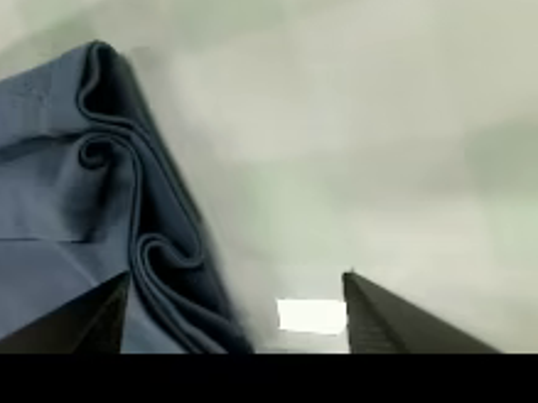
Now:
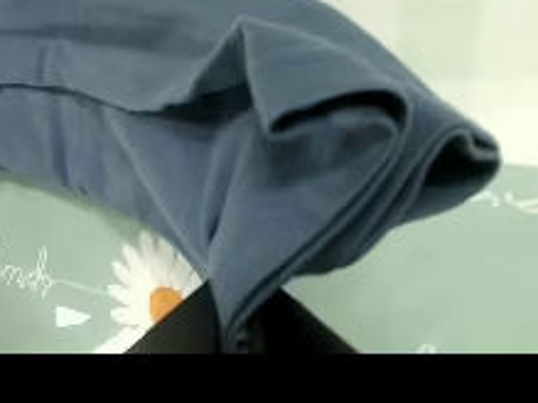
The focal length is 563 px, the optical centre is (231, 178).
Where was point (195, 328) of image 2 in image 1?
on the gripper
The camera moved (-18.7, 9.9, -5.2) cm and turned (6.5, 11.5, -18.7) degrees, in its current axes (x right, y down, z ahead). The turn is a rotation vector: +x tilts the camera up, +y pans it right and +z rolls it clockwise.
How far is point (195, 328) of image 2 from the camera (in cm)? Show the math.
Same point in image 1: it moves with the camera, so can't triangulate
Depth ≈ 14.6 cm
